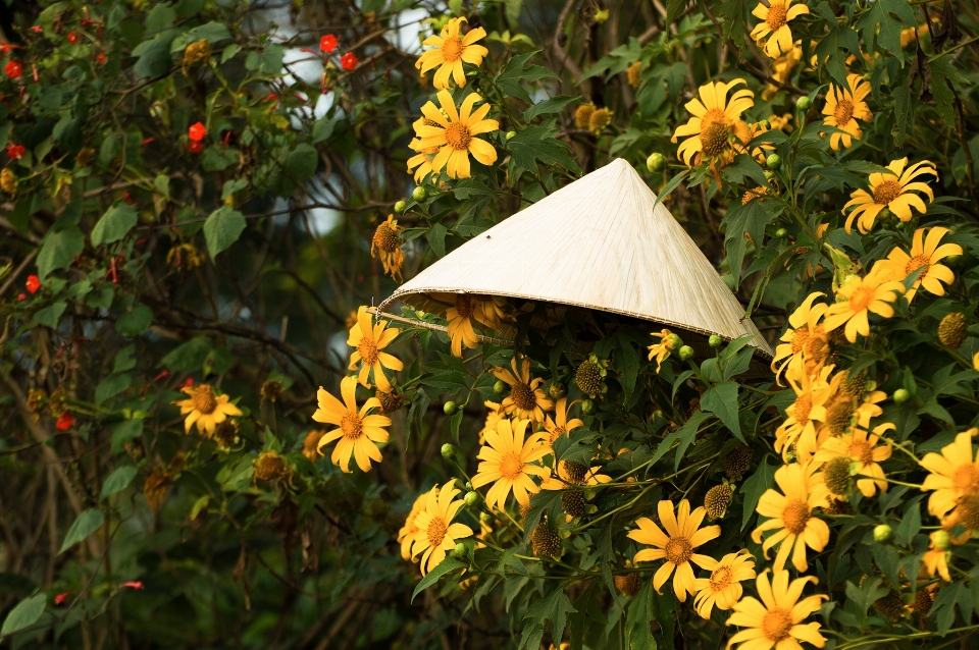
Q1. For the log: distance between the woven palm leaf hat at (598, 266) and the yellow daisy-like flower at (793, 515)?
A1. 0.32m.

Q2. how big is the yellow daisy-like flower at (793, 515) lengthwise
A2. 0.10m.

